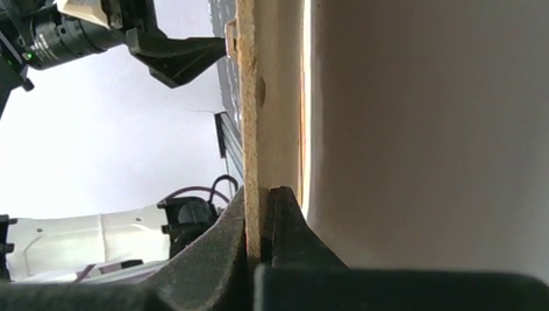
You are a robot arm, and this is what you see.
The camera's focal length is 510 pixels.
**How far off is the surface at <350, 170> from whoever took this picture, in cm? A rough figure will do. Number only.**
37

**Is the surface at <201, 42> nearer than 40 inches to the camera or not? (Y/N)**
Y

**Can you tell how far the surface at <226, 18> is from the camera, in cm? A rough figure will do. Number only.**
73

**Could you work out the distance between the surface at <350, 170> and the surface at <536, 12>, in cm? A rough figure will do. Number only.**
21

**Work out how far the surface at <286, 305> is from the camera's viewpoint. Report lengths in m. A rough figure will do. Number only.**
0.03

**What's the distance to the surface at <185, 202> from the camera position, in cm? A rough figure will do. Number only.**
72

